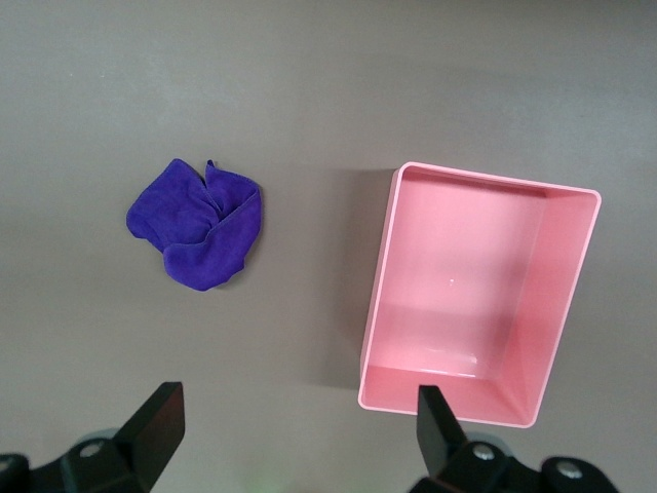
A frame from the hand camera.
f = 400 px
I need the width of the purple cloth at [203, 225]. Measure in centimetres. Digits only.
16.6
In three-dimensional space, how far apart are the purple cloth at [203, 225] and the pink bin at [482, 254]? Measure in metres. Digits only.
0.400
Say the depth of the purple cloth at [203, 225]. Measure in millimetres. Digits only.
543
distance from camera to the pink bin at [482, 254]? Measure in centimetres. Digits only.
58.0
